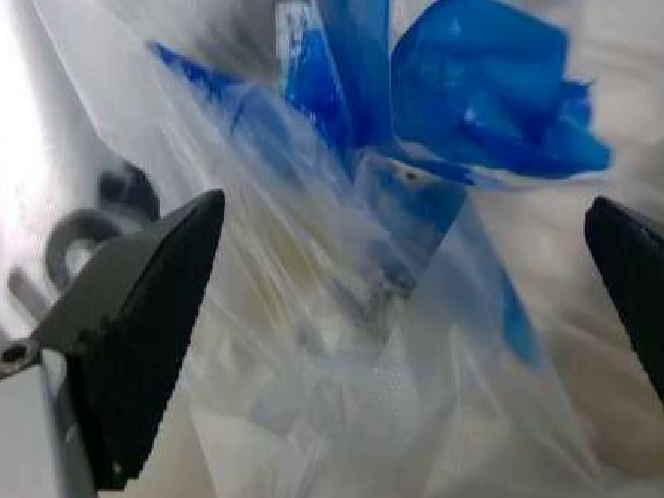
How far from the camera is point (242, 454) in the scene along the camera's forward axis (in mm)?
229

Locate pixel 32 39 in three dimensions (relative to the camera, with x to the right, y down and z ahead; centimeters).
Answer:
(-9.8, -5.2, 16.2)

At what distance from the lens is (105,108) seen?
17.6cm

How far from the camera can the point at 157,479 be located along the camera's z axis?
21.3cm

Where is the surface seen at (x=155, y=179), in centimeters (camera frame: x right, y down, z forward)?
(-6.7, -2.0, 18.8)

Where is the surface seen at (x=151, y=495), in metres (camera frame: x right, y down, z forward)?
(-0.076, 0.078, 0.214)

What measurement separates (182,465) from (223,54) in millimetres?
135

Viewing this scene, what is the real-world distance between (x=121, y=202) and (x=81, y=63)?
1.50 inches

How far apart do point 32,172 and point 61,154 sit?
0.033ft

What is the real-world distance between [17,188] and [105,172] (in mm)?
27

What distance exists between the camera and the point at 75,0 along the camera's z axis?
166 millimetres

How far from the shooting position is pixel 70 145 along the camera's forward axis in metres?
0.171

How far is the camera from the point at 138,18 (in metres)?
0.181

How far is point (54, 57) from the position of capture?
0.165m

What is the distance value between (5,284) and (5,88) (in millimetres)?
49

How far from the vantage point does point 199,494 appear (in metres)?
0.226

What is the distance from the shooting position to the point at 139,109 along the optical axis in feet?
0.604

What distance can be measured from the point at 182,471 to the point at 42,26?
14.3 centimetres
